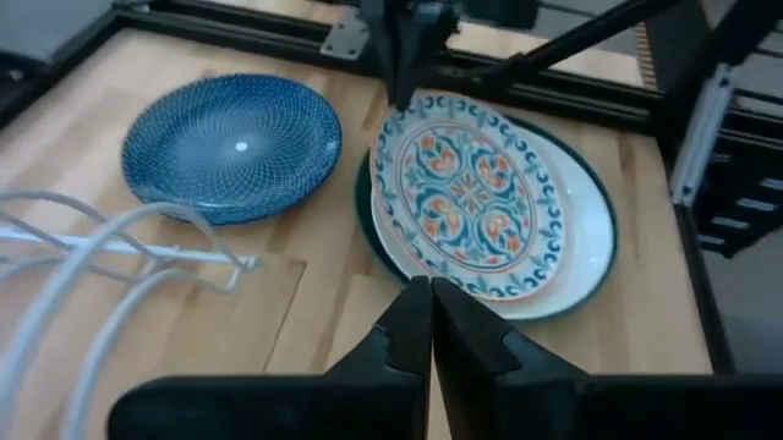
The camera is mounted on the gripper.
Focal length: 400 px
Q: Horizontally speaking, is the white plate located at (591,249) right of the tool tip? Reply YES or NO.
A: YES
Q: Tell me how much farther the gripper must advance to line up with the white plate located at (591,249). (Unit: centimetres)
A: Roughly 23.1 cm.
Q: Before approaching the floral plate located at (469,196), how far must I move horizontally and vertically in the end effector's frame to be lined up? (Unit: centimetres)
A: To center the floral plate located at (469,196) on the tool axis, the gripper moves 6.0 cm to the right and 5.0 cm down.
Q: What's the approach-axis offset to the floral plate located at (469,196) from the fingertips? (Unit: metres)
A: Approx. 0.270 m.
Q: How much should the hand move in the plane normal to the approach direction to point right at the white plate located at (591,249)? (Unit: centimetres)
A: The sideways and vertical offset from the gripper's axis to the white plate located at (591,249) is 16.6 cm to the right and 8.9 cm down.
